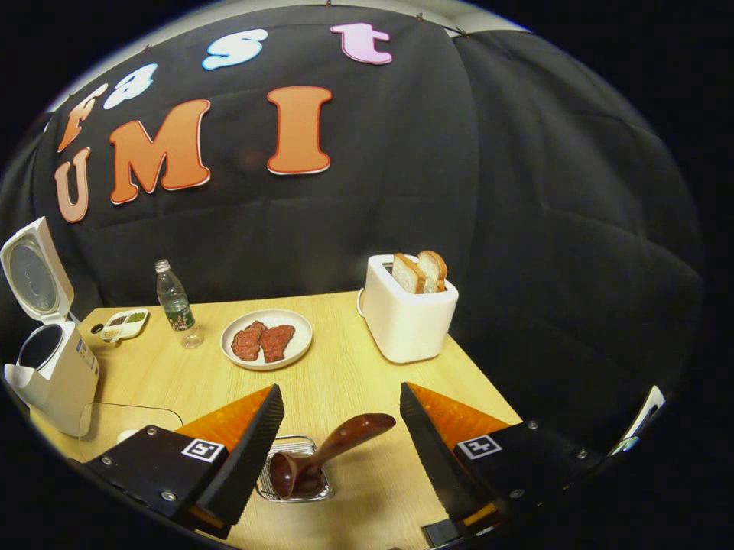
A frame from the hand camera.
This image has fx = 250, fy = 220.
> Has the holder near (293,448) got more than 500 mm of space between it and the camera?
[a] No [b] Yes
[a] No
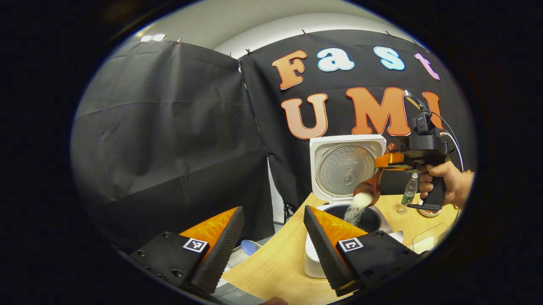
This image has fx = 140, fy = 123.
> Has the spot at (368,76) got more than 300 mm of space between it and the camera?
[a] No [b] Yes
[b] Yes
